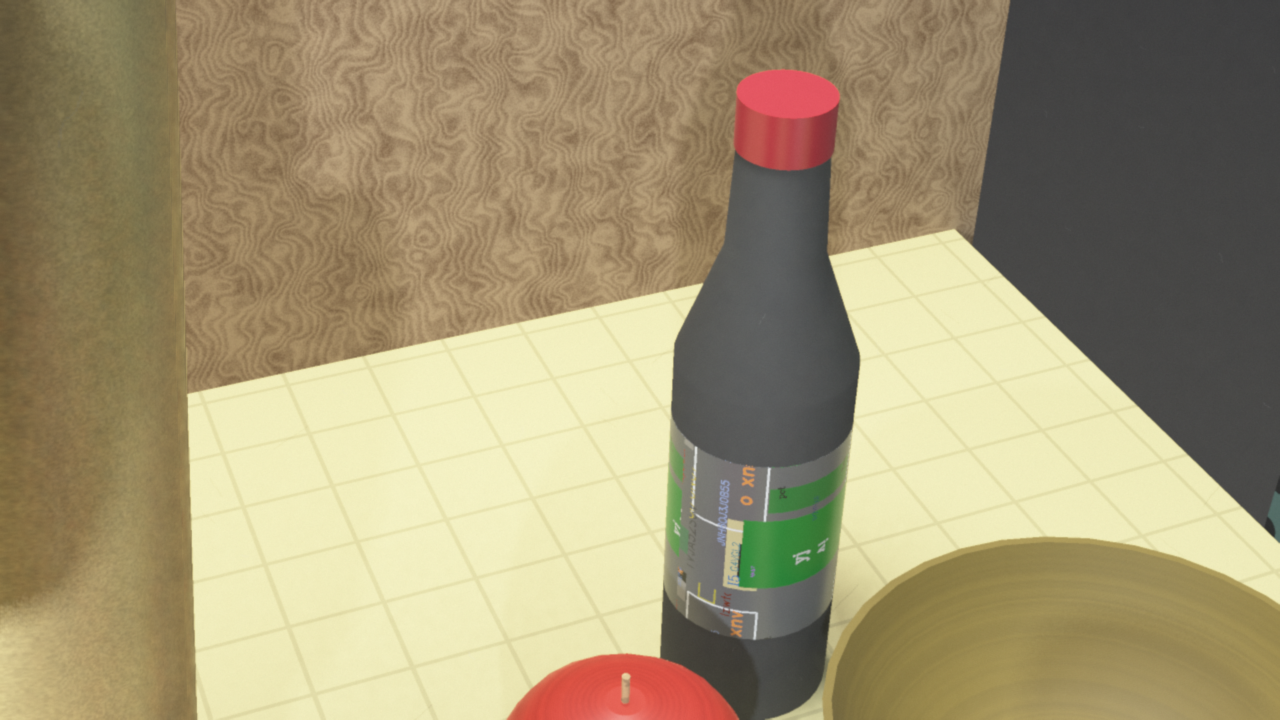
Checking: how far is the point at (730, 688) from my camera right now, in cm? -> Approximately 64.0 cm.
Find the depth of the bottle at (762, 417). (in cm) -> Approximately 57.0 cm.
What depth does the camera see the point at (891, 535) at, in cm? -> Approximately 73.1 cm.
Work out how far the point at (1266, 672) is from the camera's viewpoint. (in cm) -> Approximately 62.9 cm.
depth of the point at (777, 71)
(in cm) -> Approximately 54.9 cm.
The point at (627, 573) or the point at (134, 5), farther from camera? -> The point at (627, 573).
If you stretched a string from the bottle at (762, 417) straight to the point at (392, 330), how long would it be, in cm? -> Approximately 28.9 cm.
